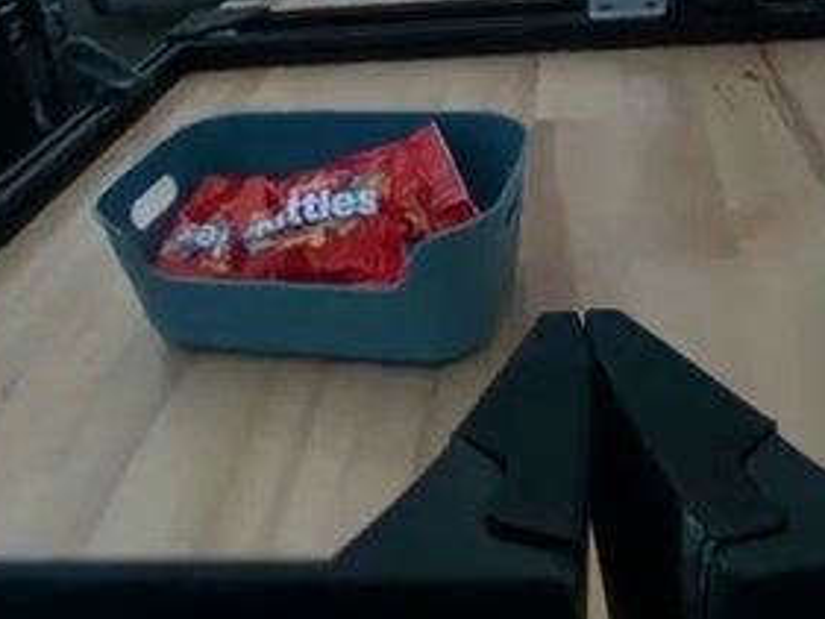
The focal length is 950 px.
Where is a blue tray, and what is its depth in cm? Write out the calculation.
Location: (421, 321)
Endpoints: (110, 237), (518, 237)
Apparent size = 518 - 110 = 408 px
True size ~ 14.5 cm
Depth = focal length * true size / apparent size = 950 * 14.5 / 408 = 33.8 cm
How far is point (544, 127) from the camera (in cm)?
52.5
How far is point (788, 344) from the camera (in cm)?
33.4
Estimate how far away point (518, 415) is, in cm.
7.8
